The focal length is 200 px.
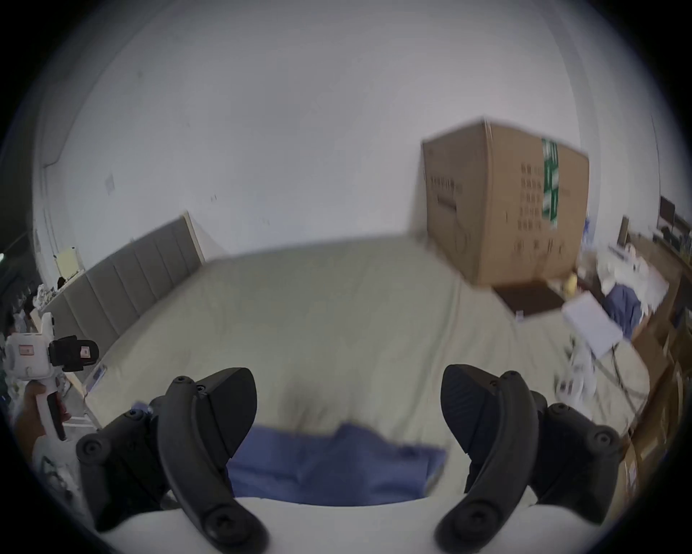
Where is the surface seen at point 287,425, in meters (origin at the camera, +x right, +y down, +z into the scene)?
(-0.105, 0.268, 0.300)

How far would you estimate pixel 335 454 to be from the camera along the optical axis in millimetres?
247

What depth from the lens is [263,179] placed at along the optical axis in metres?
1.01

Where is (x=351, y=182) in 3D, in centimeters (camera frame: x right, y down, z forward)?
(3.3, -50.3, 101.7)

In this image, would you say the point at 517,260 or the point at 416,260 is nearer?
the point at 517,260

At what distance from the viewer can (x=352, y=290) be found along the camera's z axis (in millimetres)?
669

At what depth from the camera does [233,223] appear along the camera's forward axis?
114.4 cm

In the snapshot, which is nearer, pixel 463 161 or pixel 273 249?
pixel 463 161

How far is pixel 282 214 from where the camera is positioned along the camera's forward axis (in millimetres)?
1113

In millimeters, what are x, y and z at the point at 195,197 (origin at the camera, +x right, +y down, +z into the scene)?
(-995, -532, 1056)

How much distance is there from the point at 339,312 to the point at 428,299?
10.31 inches

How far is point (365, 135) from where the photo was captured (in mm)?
889

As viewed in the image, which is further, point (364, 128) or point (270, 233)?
point (270, 233)

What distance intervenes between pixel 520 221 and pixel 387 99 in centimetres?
86.4

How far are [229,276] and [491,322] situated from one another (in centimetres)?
108.9

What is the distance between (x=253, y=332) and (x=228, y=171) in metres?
1.01

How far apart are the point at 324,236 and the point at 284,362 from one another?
851 millimetres

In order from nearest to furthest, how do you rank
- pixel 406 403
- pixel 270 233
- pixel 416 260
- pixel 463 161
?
pixel 406 403
pixel 463 161
pixel 416 260
pixel 270 233

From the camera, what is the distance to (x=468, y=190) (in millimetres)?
542

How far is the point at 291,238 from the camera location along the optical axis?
1.18 metres

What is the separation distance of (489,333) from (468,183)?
44.9 cm

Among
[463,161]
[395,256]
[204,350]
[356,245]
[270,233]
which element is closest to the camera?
[204,350]

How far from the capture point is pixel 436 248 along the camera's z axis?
0.88 m
